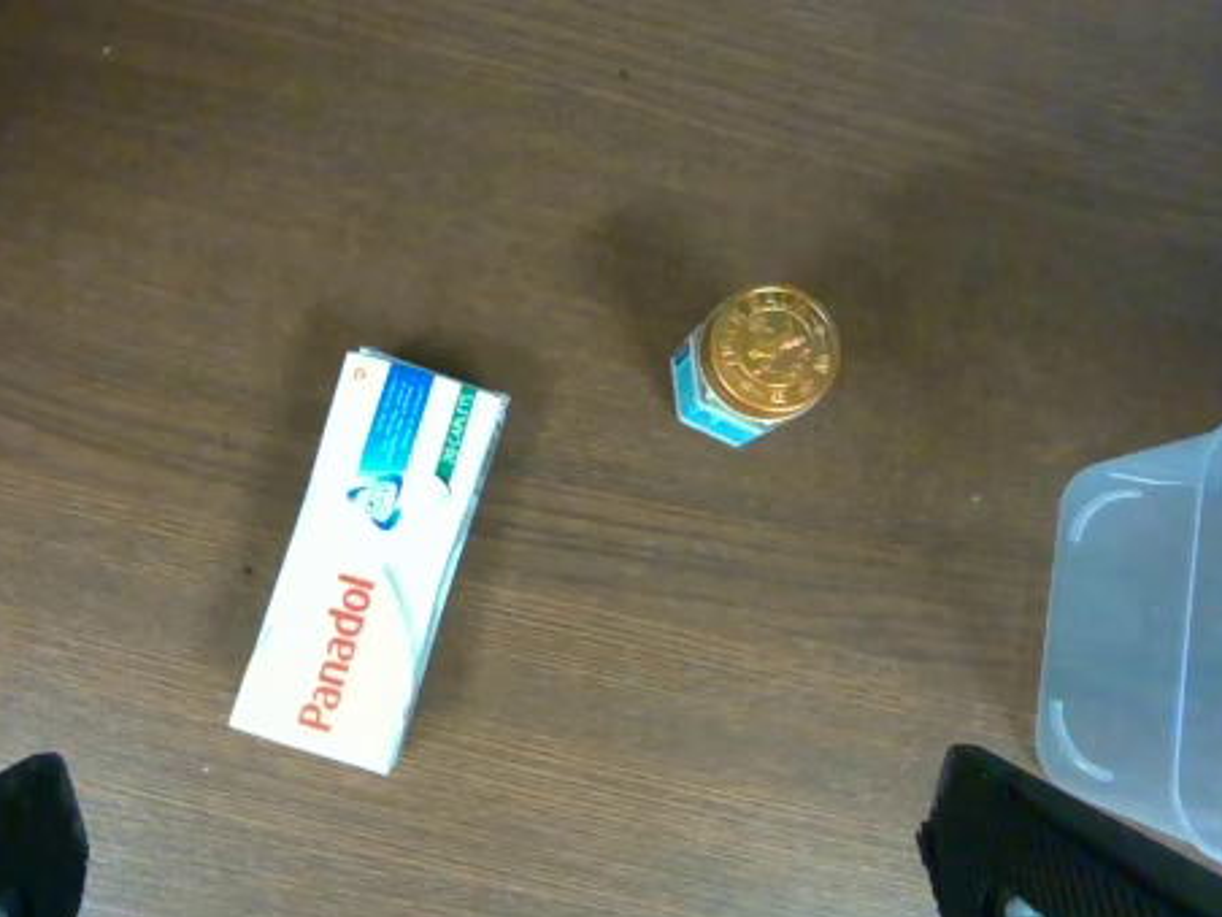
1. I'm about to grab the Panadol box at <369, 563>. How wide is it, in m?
0.050 m
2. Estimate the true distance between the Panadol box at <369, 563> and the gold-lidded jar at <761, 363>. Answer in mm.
130 mm
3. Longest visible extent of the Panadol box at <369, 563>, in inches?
4.7 in
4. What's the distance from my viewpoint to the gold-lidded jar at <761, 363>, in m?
0.255 m
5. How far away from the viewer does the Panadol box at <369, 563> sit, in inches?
10.4 in
